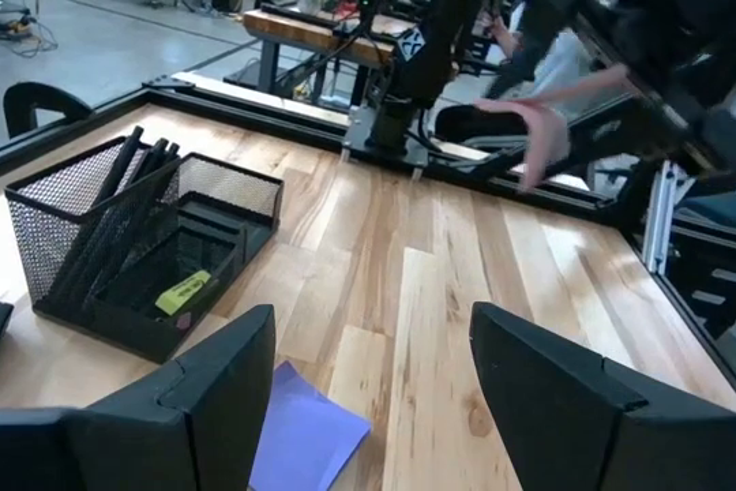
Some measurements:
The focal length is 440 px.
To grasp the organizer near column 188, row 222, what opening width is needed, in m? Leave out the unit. 0.120
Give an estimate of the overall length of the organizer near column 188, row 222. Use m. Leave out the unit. 0.169
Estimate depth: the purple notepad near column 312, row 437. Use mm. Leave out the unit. 282
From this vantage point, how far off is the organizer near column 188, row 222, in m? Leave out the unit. 0.365
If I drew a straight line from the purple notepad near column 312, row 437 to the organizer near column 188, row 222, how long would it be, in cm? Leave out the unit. 19.6
